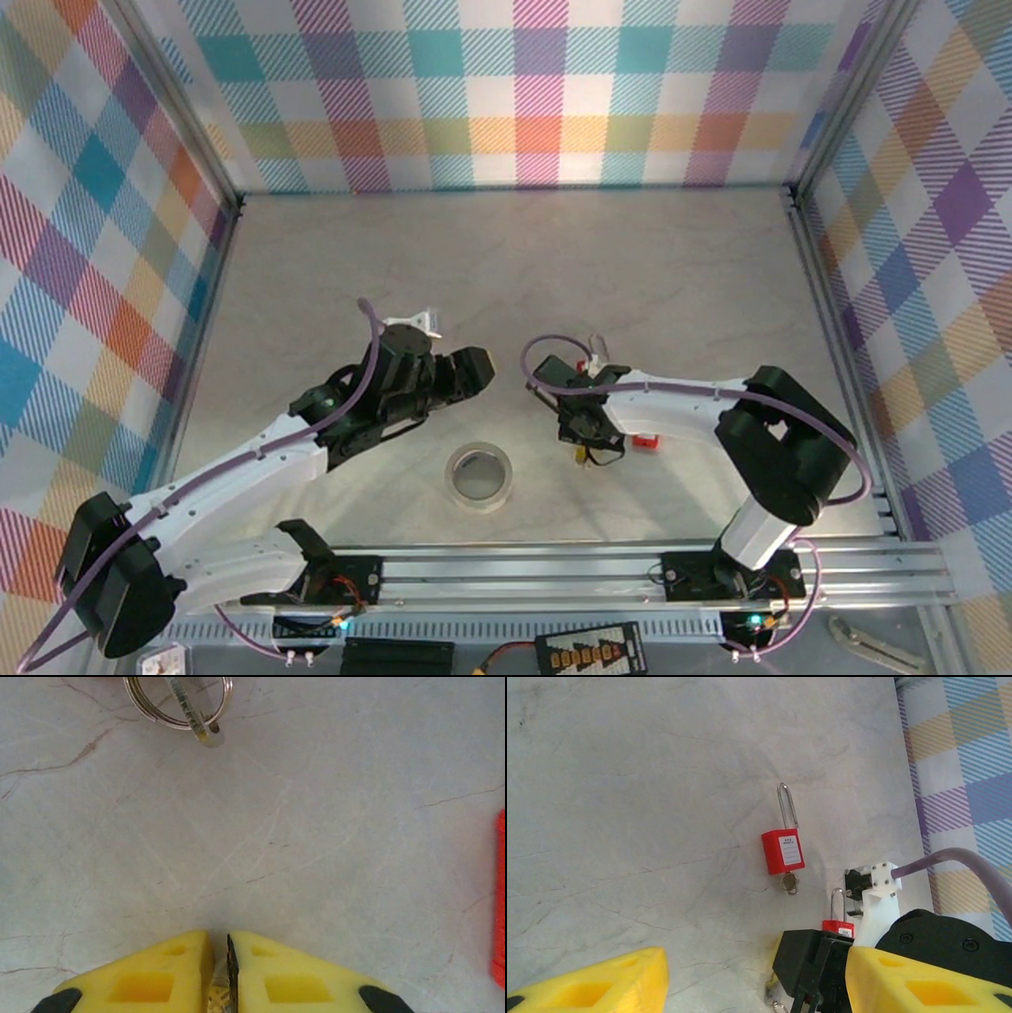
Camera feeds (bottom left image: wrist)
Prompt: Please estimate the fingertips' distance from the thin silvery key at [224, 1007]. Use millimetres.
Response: 15 mm.

